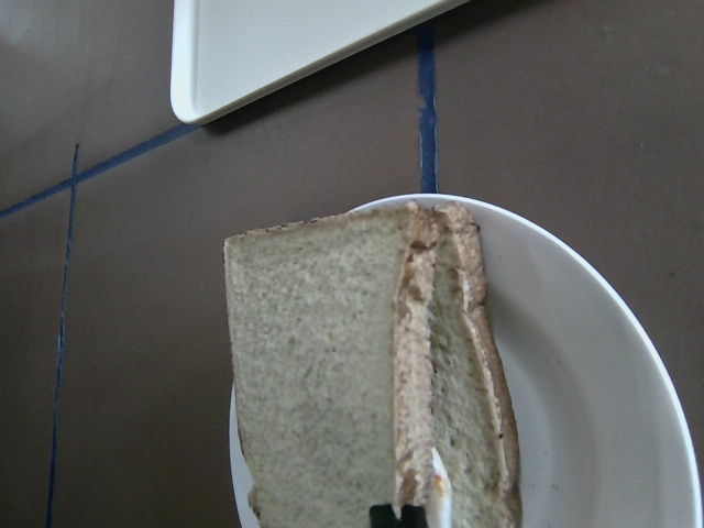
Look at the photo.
depth of the point at x=55, y=241
[A] 52.1 centimeters [B] 155.9 centimeters [C] 90.2 centimeters
A
depth of the point at x=535, y=332
[A] 37.6 centimeters [B] 18.5 centimeters [C] 9.1 centimeters
B
depth of the point at x=473, y=235
[A] 18.7 centimeters [B] 30.7 centimeters
A
